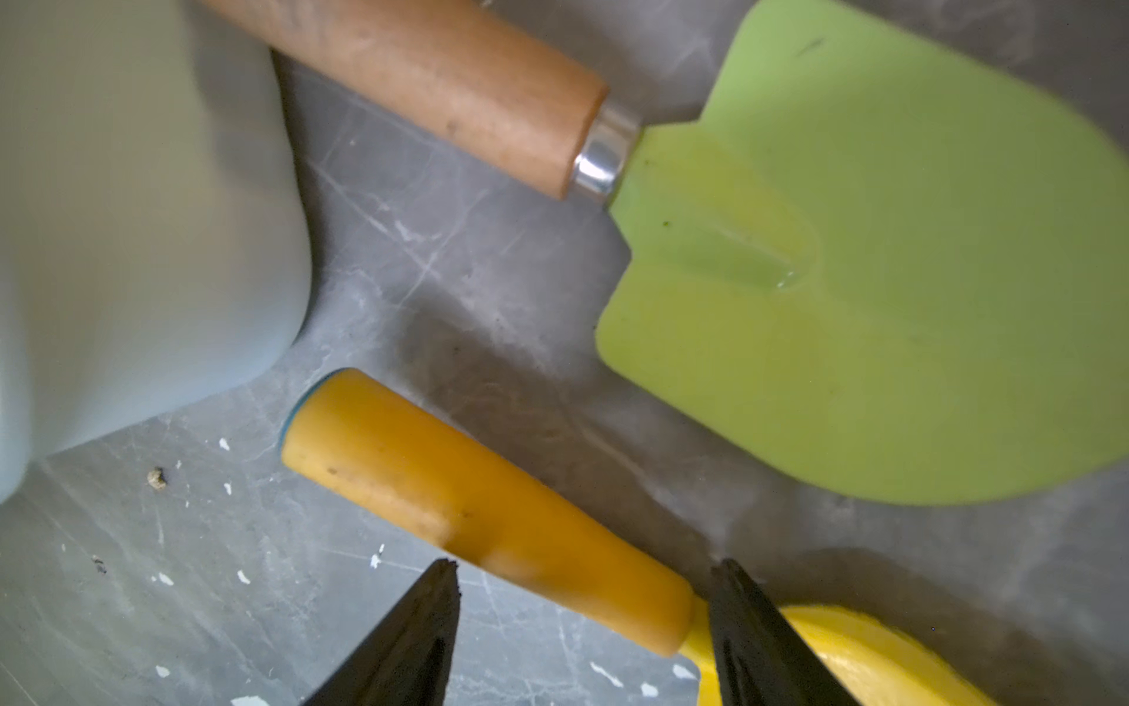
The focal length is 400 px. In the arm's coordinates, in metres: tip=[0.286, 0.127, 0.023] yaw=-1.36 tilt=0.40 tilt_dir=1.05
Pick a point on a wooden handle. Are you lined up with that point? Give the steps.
Wooden handle: at (471, 97)
Going straight down, the gripper lands at: (573, 581)
Offset right in the picture ≈ -0.018 m
Offset up in the picture ≈ 0.097 m
Picture right, in the arm's axes = (cos(yaw), sin(yaw)) = (cos(-1.36), sin(-1.36)) = (0.209, -0.978)
Picture up, in the arm's axes = (-sin(yaw), cos(yaw)) = (0.978, 0.209)
Move = offset right × picture right + offset up × picture up = -0.018 × (0.209, -0.978) + 0.097 × (0.978, 0.209) = (0.091, 0.038) m
Target = tip + move = (0.286, 0.127) + (0.091, 0.038) = (0.377, 0.165) m
Length of the move = √(0.091² + 0.038²) = 0.099 m
Lined up (within 0.02 m)? 0.099 ≥ 0.02, so no
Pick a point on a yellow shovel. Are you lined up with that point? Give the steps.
Yellow shovel: at (477, 507)
Going straight down, the gripper lands at: (573, 581)
Offset right in the picture ≈ -0.019 m
Offset up in the picture ≈ 0.019 m
Picture right, in the arm's axes = (cos(yaw), sin(yaw)) = (cos(-1.36), sin(-1.36)) = (0.209, -0.978)
Picture up, in the arm's axes = (-sin(yaw), cos(yaw)) = (0.978, 0.209)
Move = offset right × picture right + offset up × picture up = -0.019 × (0.209, -0.978) + 0.019 × (0.978, 0.209) = (0.015, 0.023) m
Target = tip + move = (0.286, 0.127) + (0.015, 0.023) = (0.301, 0.150) m
Length of the move = √(0.015² + 0.023²) = 0.027 m
Lined up (within 0.02 m)? 0.027 ≥ 0.02, so no
